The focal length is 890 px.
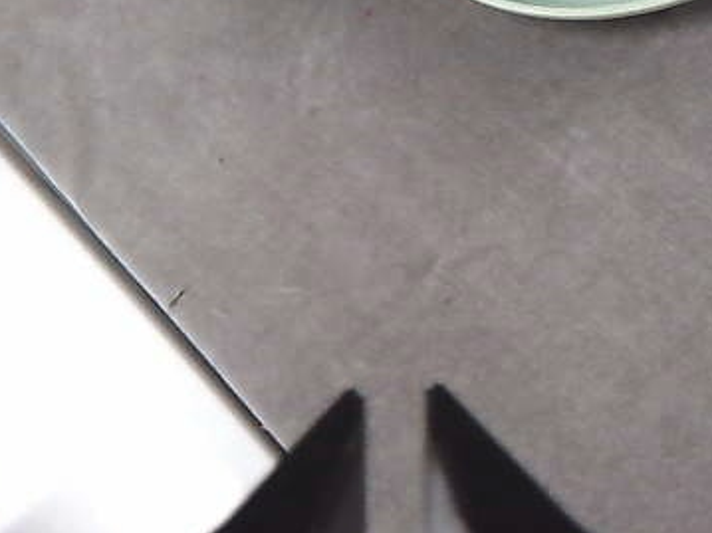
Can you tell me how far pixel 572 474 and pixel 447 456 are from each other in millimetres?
207

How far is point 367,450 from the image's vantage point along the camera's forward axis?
323 millimetres

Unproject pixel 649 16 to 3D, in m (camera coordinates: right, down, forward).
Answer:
(0.106, -0.090, 0.314)

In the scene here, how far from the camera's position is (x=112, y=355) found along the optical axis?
14.63 inches

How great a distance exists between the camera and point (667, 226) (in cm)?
29.7

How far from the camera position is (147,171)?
38.8cm

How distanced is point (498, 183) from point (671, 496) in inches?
4.72

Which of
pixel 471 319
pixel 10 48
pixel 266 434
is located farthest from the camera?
pixel 10 48

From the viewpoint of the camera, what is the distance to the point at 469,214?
327mm

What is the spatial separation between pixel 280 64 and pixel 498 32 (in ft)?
0.310

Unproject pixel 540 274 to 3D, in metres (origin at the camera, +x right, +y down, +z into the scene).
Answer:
(0.065, 0.003, 0.312)

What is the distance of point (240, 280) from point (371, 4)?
125mm

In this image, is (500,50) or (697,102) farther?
(500,50)

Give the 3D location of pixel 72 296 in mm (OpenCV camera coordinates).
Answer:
(-120, 12, 386)

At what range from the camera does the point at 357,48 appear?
362 mm

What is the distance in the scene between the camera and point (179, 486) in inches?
13.65

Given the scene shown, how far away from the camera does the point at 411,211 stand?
1.103ft

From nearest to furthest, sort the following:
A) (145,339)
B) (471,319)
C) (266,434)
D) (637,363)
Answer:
(637,363), (471,319), (266,434), (145,339)

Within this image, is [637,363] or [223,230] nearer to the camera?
[637,363]

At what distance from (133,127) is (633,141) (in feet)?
0.707

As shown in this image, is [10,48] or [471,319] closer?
[471,319]

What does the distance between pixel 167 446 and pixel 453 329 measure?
0.121 meters

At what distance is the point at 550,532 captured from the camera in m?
0.085
